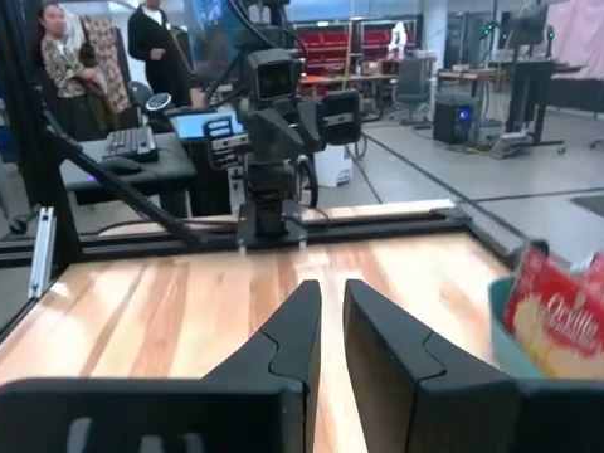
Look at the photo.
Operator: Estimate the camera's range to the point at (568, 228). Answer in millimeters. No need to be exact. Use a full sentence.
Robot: The point at (568, 228) sits 2747 mm from the camera.
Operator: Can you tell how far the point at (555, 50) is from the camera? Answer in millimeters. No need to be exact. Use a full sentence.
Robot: The point at (555, 50) appears at a camera distance of 4398 mm.
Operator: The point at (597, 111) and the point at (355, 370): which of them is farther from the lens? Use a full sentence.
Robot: Comparing the point at (355, 370) and the point at (597, 111), the more distant object is the point at (597, 111).
